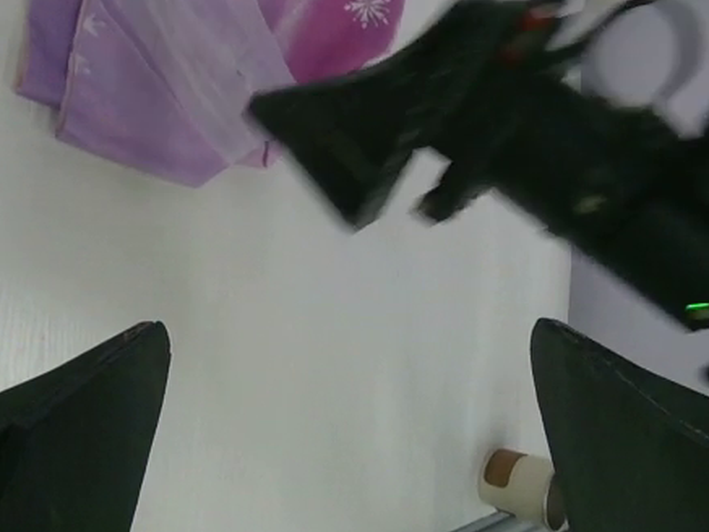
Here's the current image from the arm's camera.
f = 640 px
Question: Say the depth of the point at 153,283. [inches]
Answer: 16.0in

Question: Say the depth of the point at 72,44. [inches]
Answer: 14.2in

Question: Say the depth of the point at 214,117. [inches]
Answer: 16.8in

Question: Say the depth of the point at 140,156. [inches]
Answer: 15.5in

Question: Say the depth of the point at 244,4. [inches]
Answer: 17.8in

